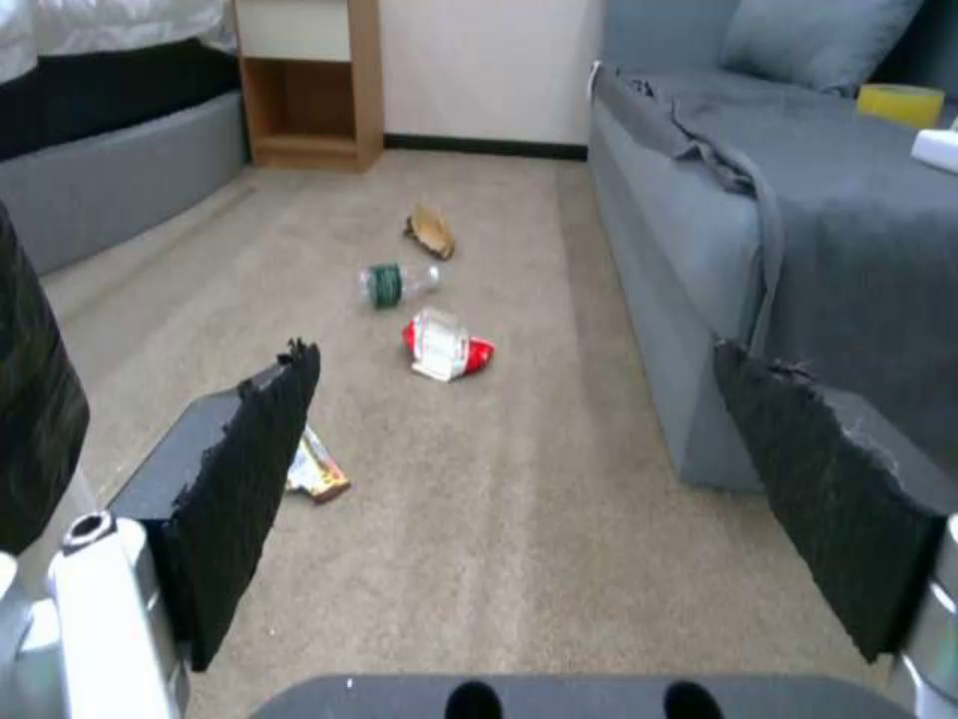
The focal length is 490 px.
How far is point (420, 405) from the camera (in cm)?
77.2
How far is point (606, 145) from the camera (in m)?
1.25
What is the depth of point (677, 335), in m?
0.67
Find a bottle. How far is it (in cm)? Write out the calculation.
Location: (387, 286)
Opposite edges: (360, 286), (437, 286)
Apparent size = 437 − 360 = 77 px
Real size ≈ 16.8 cm
Distance = focal length × real size / apparent size = 490 × 16.8 / 77 = 106.9 cm
